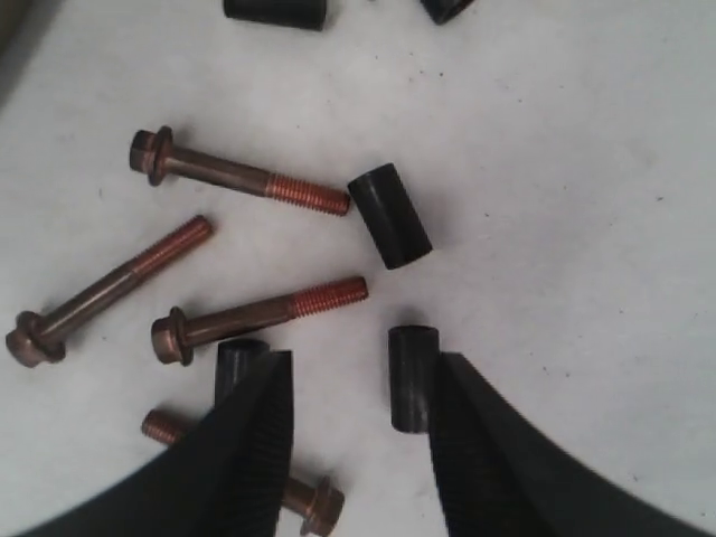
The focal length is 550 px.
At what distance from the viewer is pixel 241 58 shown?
7.80 inches

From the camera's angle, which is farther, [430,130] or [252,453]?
[430,130]

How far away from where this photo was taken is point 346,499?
0.197 meters

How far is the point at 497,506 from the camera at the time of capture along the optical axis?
7.2cm

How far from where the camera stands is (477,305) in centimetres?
19.9

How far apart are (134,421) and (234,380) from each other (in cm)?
4.3

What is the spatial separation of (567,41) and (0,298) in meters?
0.220

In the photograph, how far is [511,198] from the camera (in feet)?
0.656

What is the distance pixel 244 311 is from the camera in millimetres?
187

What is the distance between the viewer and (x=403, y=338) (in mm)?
180

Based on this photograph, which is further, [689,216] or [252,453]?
[689,216]

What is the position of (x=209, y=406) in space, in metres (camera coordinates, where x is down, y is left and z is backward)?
(0.057, 0.052, -0.196)

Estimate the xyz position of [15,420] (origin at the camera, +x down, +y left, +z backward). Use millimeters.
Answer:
(61, 119, -193)

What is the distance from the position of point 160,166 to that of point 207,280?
4.3 cm

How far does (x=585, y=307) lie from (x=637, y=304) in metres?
0.019

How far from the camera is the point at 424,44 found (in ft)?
0.657

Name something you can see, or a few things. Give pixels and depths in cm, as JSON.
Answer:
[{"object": "black sleeve", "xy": [412, 375], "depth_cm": 17.9}, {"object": "loose bolts", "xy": [241, 180], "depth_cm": 18.2}]

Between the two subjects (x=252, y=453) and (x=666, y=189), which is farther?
(x=666, y=189)
